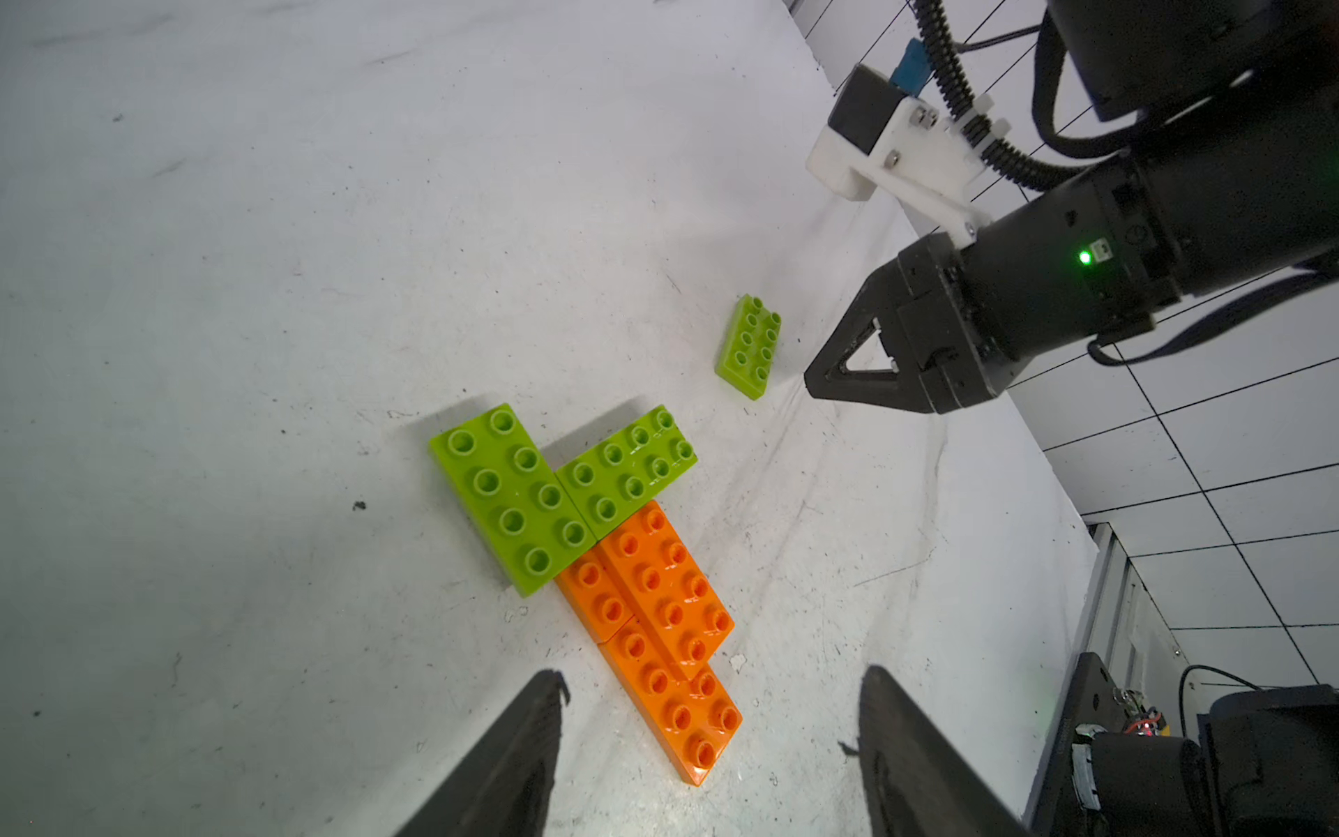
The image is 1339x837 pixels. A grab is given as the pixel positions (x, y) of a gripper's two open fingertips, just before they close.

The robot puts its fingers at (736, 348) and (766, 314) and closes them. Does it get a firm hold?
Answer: No

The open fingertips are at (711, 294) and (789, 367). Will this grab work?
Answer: Yes

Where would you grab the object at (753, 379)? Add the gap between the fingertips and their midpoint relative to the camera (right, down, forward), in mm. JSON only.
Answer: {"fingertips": [[697, 313], [792, 371]], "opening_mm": 77, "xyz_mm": [37, -45, 298]}

